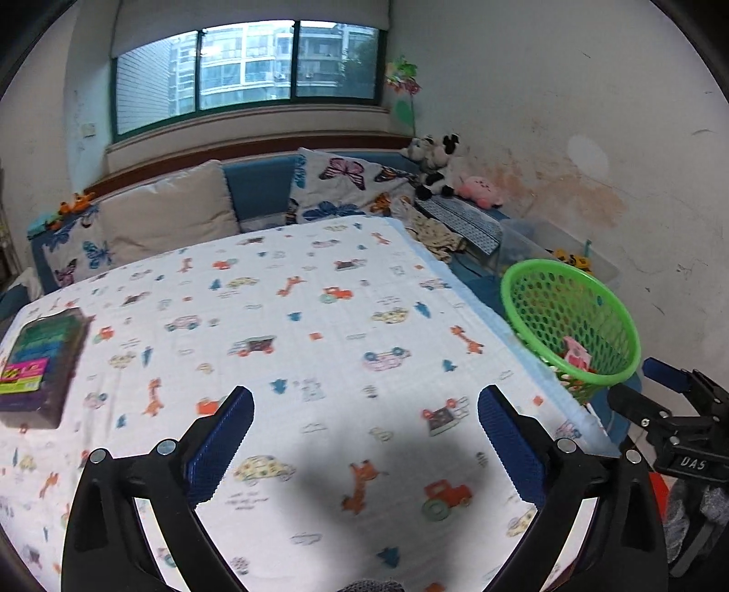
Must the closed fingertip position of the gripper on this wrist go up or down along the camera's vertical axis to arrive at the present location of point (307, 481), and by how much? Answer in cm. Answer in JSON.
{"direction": "down", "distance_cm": 10.4}

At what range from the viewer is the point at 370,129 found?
1769mm

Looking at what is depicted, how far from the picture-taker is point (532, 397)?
0.863 ft

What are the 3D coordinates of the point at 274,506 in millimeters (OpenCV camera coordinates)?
(-70, 154, 172)

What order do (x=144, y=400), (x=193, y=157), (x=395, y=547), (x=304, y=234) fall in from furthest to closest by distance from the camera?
(x=193, y=157), (x=304, y=234), (x=144, y=400), (x=395, y=547)

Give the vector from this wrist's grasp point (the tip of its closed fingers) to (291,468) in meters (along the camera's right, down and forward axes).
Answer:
(-0.060, 0.097, 0.070)

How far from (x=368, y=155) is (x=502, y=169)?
66.2 cm

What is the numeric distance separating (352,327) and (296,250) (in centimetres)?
22.0

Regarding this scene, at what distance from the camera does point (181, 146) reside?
1.286m

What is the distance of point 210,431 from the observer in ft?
0.248

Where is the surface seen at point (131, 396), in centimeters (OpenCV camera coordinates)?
(-26.3, 9.9, 22.6)

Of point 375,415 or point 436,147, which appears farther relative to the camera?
point 436,147

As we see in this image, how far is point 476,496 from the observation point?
0.603 ft

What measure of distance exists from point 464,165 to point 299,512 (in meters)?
1.431

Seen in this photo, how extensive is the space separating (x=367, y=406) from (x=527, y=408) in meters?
0.174

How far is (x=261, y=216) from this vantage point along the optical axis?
3.792ft

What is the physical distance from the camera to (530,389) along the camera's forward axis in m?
0.272

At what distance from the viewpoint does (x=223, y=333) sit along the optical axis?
1.034 ft

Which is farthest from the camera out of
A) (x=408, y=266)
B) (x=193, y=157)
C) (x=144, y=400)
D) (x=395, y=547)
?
(x=193, y=157)

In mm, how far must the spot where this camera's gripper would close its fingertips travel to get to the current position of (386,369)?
166

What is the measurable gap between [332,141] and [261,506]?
1.624 meters

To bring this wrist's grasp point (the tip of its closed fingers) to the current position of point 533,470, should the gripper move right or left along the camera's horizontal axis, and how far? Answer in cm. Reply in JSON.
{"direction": "right", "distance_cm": 5.0}

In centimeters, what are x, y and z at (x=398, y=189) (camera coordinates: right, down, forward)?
(16.4, -57.0, 123.2)

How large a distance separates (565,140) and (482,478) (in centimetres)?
117.3

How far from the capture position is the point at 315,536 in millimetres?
157

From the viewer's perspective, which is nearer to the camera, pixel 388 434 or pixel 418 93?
pixel 388 434

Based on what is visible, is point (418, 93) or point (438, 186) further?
point (418, 93)
